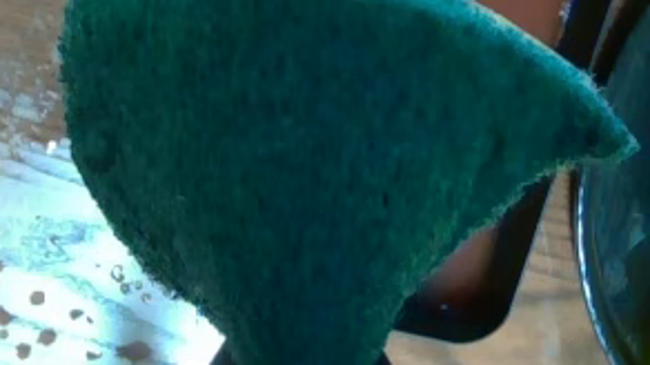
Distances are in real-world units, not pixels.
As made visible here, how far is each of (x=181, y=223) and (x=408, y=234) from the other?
0.072 ft

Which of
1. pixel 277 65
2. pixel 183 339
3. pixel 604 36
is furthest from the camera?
pixel 183 339

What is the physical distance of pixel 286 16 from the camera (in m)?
0.061

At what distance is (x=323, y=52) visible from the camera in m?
0.061

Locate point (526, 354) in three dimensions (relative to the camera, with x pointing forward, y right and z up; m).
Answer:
(0.421, 0.113, -0.096)

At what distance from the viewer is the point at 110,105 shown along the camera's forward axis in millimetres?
68

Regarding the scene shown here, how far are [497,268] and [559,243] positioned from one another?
45 mm

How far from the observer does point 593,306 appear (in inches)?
15.79

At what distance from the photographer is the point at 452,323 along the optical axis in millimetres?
391

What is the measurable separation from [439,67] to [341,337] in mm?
27

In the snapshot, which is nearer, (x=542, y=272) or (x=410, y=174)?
(x=410, y=174)

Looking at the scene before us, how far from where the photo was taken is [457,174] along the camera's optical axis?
69 mm

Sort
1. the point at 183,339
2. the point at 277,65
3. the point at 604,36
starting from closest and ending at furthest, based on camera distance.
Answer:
the point at 277,65 → the point at 604,36 → the point at 183,339

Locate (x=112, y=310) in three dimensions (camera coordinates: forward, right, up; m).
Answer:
(0.384, -0.112, -0.067)

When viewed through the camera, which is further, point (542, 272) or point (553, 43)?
point (542, 272)

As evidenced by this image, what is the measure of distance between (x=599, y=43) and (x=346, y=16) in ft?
1.033

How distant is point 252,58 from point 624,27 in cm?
35.6

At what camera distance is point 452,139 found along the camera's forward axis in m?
0.067

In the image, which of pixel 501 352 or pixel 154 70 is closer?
pixel 154 70

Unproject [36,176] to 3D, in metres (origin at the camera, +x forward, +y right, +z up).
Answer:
(0.360, -0.145, 0.003)

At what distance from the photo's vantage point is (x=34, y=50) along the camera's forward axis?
34.3 centimetres

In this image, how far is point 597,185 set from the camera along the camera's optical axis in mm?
388

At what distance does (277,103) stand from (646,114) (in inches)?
14.43
